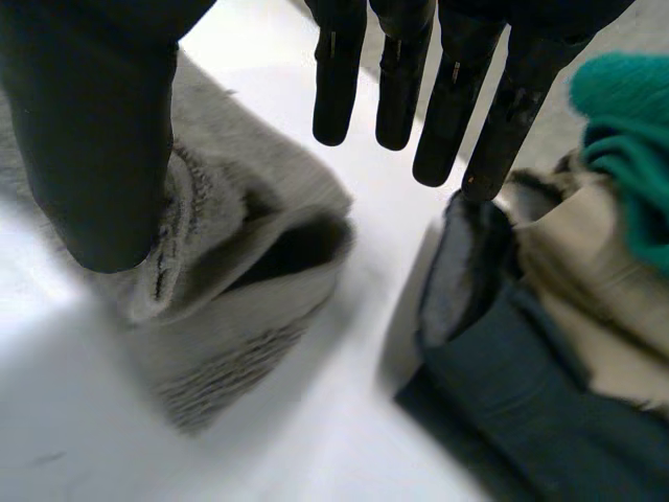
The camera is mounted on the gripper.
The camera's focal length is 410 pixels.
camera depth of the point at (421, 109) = 23 in
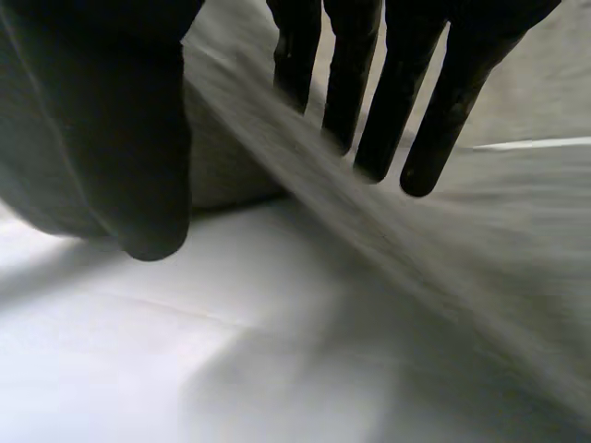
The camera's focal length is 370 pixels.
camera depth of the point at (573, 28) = 19 in
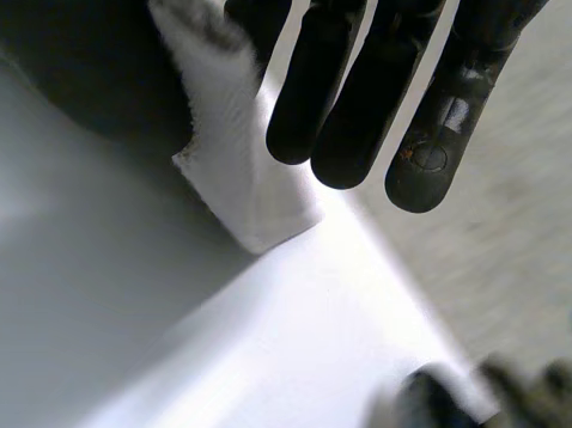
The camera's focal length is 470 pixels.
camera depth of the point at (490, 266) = 22 in
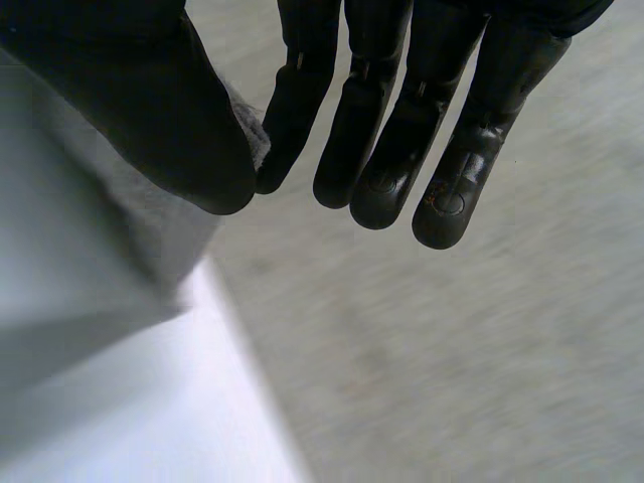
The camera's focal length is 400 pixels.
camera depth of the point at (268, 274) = 19 in
